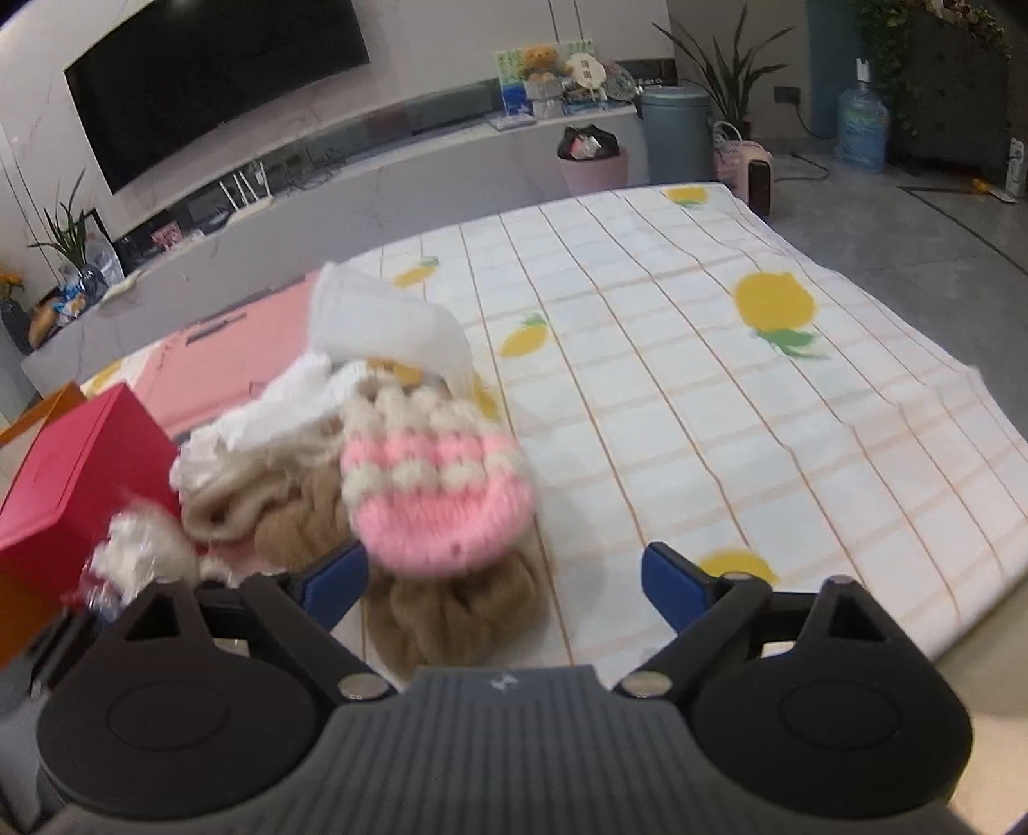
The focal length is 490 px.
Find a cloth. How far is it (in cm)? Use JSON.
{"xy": [437, 491], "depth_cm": 18.9}
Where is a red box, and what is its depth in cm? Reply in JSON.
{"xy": [105, 456], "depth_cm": 20.2}
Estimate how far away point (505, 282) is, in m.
0.424
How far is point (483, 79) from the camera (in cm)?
141.7
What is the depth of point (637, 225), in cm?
45.7
